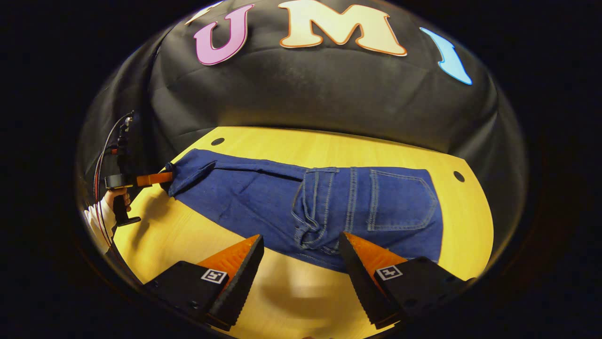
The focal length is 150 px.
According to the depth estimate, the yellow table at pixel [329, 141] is 44.8cm from the camera.
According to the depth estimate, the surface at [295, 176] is 31.6cm from the camera.
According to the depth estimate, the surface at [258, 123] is 49.5cm from the camera.
